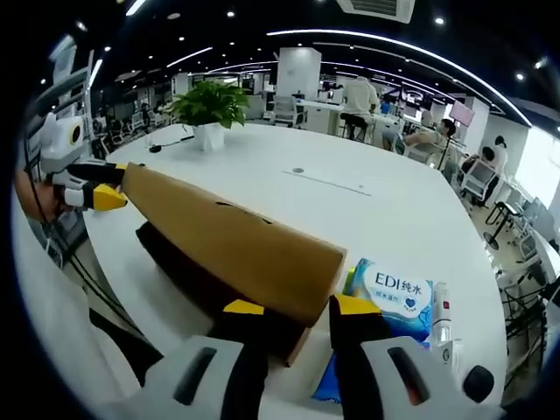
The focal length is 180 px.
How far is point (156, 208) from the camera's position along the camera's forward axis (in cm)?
11.9

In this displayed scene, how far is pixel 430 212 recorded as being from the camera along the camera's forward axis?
0.479m

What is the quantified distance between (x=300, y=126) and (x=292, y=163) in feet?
9.197

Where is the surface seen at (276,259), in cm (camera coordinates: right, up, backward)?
(-0.9, -2.2, -8.6)

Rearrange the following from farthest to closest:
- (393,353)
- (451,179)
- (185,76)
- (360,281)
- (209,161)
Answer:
(185,76), (451,179), (209,161), (360,281), (393,353)

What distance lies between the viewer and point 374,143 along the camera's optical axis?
2619 mm

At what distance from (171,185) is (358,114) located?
2632mm

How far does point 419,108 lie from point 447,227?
3081 mm

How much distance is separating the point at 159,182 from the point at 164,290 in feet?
0.706

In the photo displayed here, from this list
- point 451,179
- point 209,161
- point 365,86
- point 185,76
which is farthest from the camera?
point 185,76

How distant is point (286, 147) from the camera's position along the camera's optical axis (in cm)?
78.6

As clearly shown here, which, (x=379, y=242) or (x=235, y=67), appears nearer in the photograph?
(x=379, y=242)

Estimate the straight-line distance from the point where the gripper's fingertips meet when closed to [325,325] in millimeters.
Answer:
149

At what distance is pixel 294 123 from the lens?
299.9cm

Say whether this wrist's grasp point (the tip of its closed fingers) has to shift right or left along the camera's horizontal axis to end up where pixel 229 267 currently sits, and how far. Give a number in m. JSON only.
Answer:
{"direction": "left", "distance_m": 0.045}

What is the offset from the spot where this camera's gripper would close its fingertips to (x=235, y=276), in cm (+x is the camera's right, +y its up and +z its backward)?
(-4.2, 2.3, 3.9)

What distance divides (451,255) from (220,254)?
510 millimetres

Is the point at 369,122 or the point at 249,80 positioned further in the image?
the point at 249,80

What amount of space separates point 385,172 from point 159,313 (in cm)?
80.9

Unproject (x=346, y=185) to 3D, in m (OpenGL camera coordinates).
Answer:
(0.162, 0.088, -0.550)

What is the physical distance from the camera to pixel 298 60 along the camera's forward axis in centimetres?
382.0

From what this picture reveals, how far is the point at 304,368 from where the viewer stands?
176 millimetres

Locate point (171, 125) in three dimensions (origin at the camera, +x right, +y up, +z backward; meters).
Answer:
(-1.212, 0.866, -1.362)

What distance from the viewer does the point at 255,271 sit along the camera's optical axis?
87 millimetres

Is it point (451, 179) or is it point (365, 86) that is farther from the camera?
point (451, 179)

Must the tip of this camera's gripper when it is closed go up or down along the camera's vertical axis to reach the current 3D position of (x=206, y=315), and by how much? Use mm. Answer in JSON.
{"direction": "down", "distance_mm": 95}

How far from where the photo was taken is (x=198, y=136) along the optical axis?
68.9 centimetres
